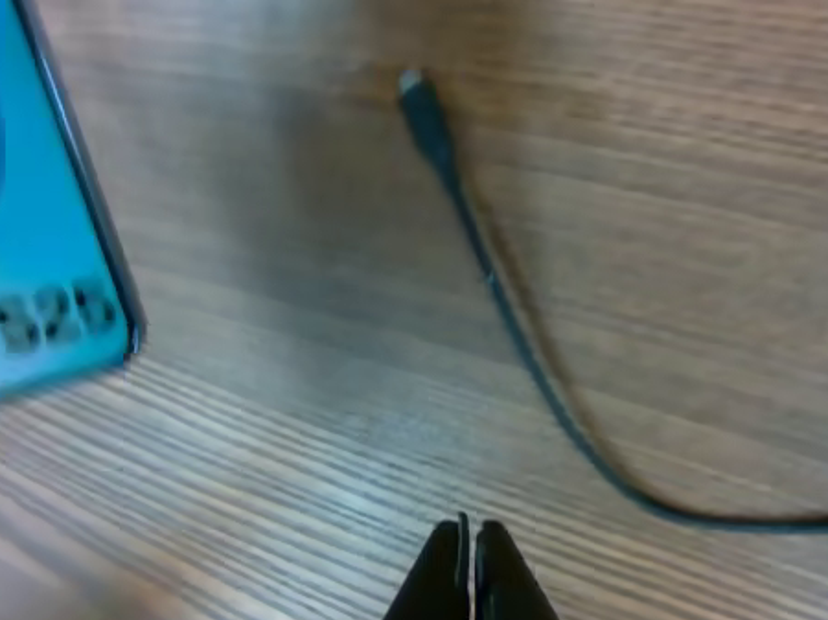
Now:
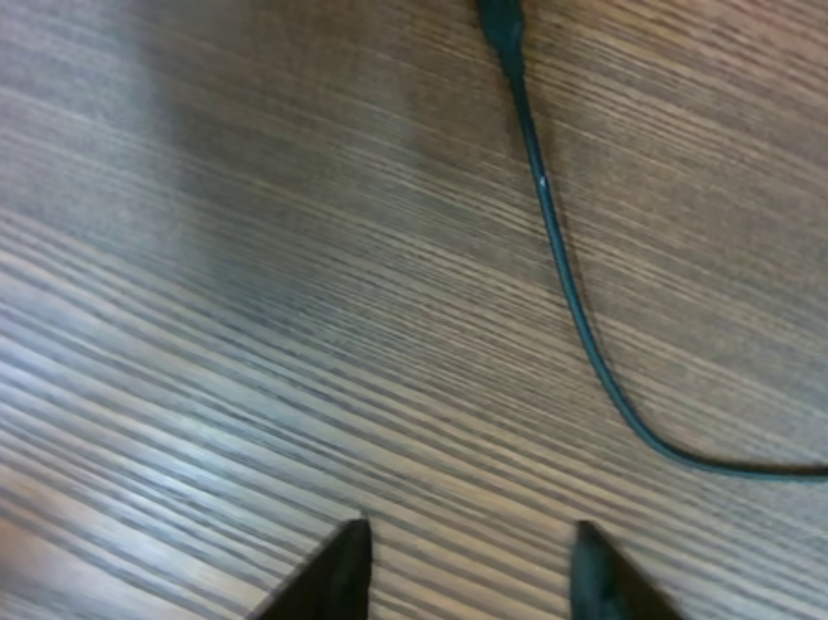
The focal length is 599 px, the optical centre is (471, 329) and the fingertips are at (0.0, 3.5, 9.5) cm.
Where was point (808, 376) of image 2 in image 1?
[790, 426]
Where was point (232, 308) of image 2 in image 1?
[314, 422]
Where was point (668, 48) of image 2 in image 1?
[587, 135]
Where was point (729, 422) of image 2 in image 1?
[716, 477]
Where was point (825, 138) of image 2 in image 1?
[759, 190]
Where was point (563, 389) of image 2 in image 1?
[552, 455]
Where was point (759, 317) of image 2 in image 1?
[726, 373]
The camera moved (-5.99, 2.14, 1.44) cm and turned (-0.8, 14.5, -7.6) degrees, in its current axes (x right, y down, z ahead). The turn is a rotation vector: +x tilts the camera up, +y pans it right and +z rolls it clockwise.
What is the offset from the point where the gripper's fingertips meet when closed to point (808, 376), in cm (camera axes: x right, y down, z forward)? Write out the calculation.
Same point in image 1: (790, 426)
Lens distortion: small
With the camera's turn undone = (790, 426) rotated by (0.8, -14.5, 7.6) degrees = (602, 437)
Shift in x = 602 − 808 = -206 px
Pixels from centre = 602 − 471 = 131 px
Depth = (focal length × move right − pixels from centre × move ahead) ÷ shift = (599 × (-5.99) − 131 × 1.44) ÷ (-206) = (-3588.01 − 188.64) ÷ (-206) = -3776.65 ÷ (-206) = 18.3 cm
Right of the camera = (x − centre x) × depth ÷ focal length = (808 − 471) × 18.3 ÷ 599 = 10.3 cm
Down from the camera = (y − centre y) × depth ÷ focal length = (376 − 329) × 18.3 ÷ 599 = 1.4 cm
From the fingertips = (right, down, depth) − fingertips = (10.3, 1.4, 18.3) − (0.0, 3.5, 9.5) = (10.3, -2.1, 8.8) cm
Is that point where the fingertips would close? no
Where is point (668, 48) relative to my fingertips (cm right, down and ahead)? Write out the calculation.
Same point in image 1: (587, 135)
Lens distortion: small
With the camera's turn undone = (587, 135) rotated by (0.8, -14.5, 7.6) degrees = (459, 137)
Shift in x = 459 − 668 = -209 px
Pixels from centre = 459 − 471 = -12 px
Depth = (focal length × move right − pixels from centre × move ahead) ÷ shift = (599 × (-5.99) − (-12) × 1.44) ÷ (-209) = (-3588.01 − (-17.28)) ÷ (-209) = -3570.73 ÷ (-209) = 17.1 cm
Right of the camera = (x − centre x) × depth ÷ focal length = (668 − 471) × 17.1 ÷ 599 = 5.6 cm
Down from the camera = (y − centre y) × depth ÷ focal length = (48 − 329) × 17.1 ÷ 599 = -8.0 cm
From the fingertips = (right, down, depth) − fingertips = (5.6, -8.0, 17.1) − (0.0, 3.5, 9.5) = (5.6, -11.5, 7.6) cm
Is that point where the fingertips would close? no
